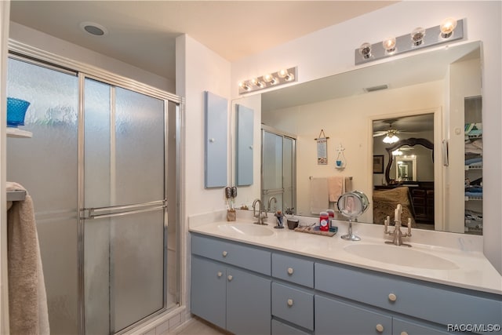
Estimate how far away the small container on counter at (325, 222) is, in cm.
178.3
